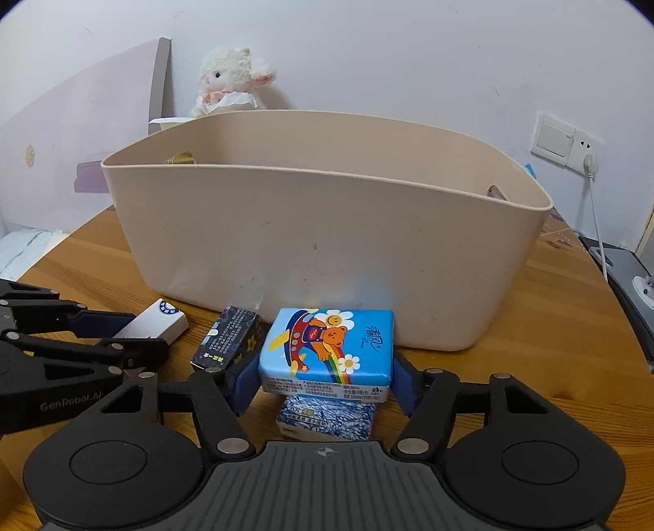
which is nearer, the beige bin located at (327,245) or the white box located at (157,323)
A) the white box B) the beige bin
B)
which is nearer, the dark small box located at (229,339) or the spot at pixel (234,225)
A) the dark small box located at (229,339) B) the spot at pixel (234,225)
B)
which is nearer, the spot at pixel (463,387) or the blue-and-white pack located at (327,421)
A) the blue-and-white pack located at (327,421) B) the spot at pixel (463,387)
B)
which is nearer, the blue cartoon tissue pack located at (327,347) or the spot at pixel (532,364)
A) the blue cartoon tissue pack located at (327,347) B) the spot at pixel (532,364)
A)
which is nearer, the spot at pixel (272,375) or the spot at pixel (121,143)
A) the spot at pixel (272,375) B) the spot at pixel (121,143)
A)
